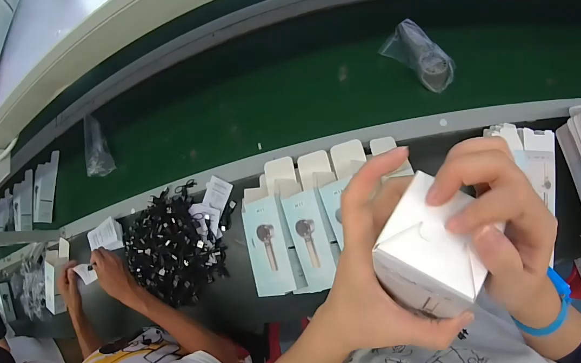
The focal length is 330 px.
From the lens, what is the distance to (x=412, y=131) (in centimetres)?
59.7

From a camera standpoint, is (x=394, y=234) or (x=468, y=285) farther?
(x=394, y=234)

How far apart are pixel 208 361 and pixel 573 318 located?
60.3 centimetres

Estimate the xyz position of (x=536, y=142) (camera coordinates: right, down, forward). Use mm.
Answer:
(394, -81, 435)

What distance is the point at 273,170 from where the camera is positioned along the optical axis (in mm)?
601

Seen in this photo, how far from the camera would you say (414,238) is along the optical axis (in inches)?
6.39

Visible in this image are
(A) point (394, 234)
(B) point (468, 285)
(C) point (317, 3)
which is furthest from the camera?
(C) point (317, 3)

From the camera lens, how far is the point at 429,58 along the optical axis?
0.549 metres

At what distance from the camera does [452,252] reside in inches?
6.02

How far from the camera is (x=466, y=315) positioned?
166mm

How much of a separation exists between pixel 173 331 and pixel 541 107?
88.0 centimetres

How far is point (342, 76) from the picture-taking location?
0.660m

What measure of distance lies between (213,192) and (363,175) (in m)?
0.570

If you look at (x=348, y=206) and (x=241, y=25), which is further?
(x=241, y=25)

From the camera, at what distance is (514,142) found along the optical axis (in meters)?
0.443

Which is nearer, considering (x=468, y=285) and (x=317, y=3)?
(x=468, y=285)

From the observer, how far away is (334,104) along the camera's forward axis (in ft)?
2.179

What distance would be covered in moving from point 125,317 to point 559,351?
1033 mm

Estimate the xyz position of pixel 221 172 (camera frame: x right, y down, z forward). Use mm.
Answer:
(-149, -22, 713)

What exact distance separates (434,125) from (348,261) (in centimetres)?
48.8

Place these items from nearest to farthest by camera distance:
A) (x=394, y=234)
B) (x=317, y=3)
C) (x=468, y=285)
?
1. (x=468, y=285)
2. (x=394, y=234)
3. (x=317, y=3)

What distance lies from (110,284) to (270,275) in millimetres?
359

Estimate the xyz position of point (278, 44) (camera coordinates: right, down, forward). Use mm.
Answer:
(-38, -302, 690)
